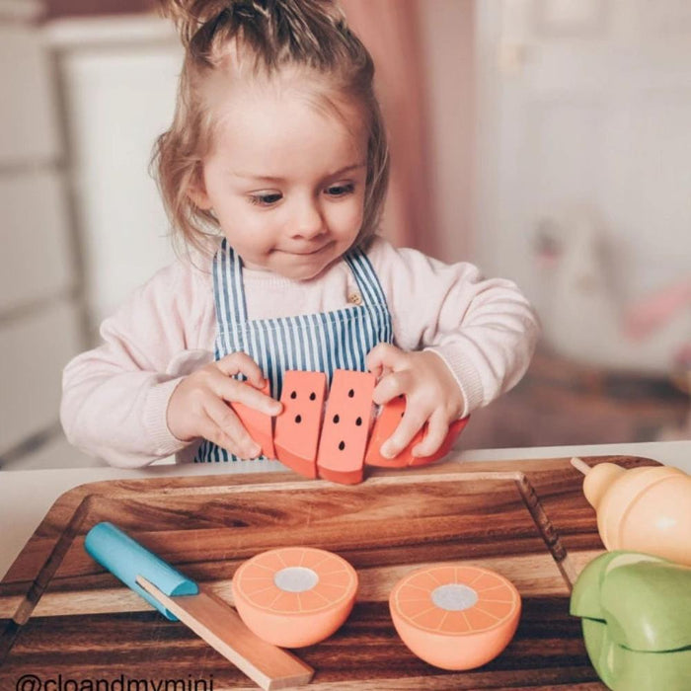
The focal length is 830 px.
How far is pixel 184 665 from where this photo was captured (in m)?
0.46

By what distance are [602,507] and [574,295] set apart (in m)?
1.89

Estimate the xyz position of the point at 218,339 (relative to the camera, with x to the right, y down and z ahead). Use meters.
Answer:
(-0.12, -0.01, 0.78)

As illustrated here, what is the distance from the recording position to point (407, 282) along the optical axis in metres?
0.84

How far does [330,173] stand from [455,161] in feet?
5.95

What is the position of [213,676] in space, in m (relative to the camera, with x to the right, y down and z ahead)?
(-0.07, 0.18, 0.45)

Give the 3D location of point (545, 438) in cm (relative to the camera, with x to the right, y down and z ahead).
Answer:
(53, 25, 222)

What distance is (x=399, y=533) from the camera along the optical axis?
0.59 metres

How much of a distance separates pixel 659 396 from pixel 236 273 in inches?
70.2

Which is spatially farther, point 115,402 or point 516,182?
point 516,182

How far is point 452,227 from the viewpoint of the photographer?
2.46 meters

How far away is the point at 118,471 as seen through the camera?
2.35ft

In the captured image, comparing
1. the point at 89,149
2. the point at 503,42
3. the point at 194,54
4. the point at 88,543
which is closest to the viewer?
the point at 88,543

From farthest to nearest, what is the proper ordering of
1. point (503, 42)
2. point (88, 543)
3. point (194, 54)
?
point (503, 42) > point (194, 54) > point (88, 543)

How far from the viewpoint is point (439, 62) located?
235 cm

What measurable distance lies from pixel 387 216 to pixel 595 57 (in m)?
0.73

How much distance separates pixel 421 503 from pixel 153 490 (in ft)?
0.69

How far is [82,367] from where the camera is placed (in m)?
0.77

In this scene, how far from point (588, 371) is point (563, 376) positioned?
8 centimetres

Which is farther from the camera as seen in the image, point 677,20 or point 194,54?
point 677,20

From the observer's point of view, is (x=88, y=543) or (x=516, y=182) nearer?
(x=88, y=543)

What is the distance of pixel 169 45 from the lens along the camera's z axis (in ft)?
6.16

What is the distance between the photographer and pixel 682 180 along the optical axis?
231 cm
